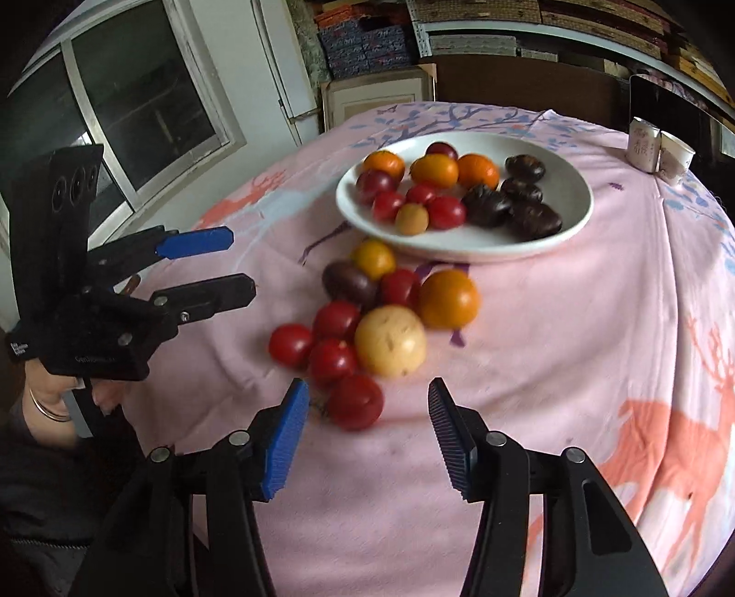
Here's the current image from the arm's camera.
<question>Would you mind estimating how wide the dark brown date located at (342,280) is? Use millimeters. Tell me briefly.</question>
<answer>My estimate is 23 mm.</answer>
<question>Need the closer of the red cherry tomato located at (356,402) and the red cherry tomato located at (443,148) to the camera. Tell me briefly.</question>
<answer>The red cherry tomato located at (356,402) sits closer.</answer>
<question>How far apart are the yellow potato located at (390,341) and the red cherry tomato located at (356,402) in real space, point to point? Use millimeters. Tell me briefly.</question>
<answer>Best guess: 36 mm.</answer>
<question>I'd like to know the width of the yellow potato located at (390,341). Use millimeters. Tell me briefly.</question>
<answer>About 39 mm across.</answer>
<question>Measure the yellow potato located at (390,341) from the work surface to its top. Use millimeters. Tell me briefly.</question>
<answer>I'd say 29 mm.</answer>
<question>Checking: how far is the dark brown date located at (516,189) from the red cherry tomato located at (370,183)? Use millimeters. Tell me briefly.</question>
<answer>About 137 mm apart.</answer>
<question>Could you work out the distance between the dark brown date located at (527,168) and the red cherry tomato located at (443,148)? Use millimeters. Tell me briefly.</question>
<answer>Approximately 97 mm.</answer>
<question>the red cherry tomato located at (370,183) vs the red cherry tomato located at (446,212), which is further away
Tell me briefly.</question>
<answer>The red cherry tomato located at (370,183) is the farther one.</answer>
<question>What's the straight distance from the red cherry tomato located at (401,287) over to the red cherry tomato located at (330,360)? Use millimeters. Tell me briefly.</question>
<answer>~65 mm</answer>
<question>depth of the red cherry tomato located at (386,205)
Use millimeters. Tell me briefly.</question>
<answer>It's 238 mm away.</answer>
